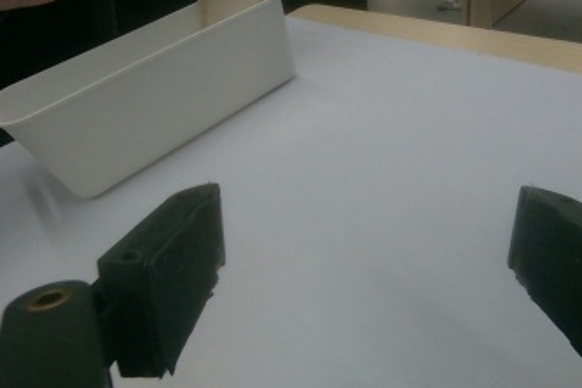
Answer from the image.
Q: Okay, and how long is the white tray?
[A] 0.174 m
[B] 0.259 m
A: [B] 0.259 m
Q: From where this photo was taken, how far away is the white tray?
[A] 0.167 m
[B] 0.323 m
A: [B] 0.323 m
